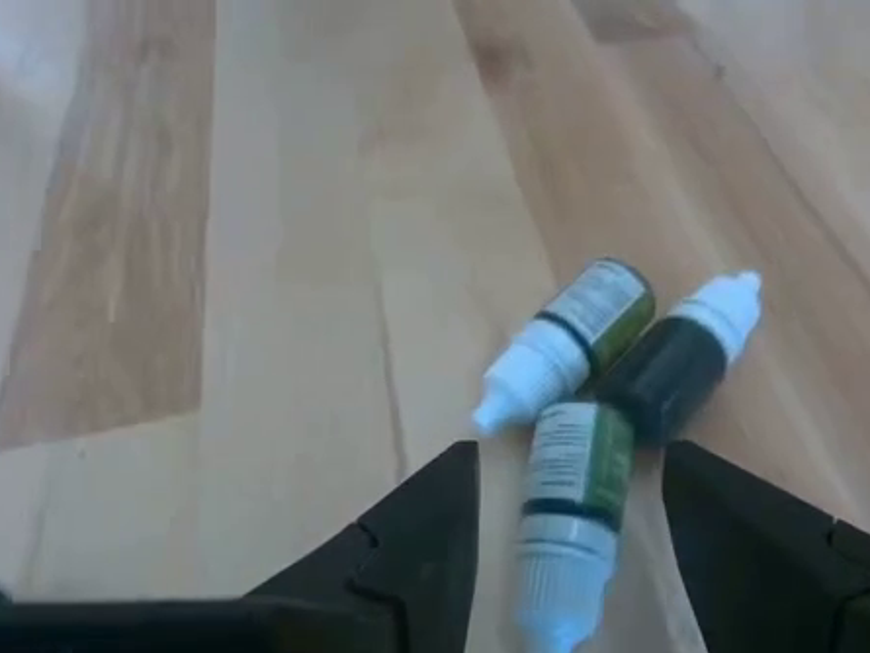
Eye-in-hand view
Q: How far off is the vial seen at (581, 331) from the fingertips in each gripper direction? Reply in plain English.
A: The three-part move needed to put the fingertips on the vial seen at (581, 331) is 0.004 meters right, 0.014 meters up and 0.029 meters forward.
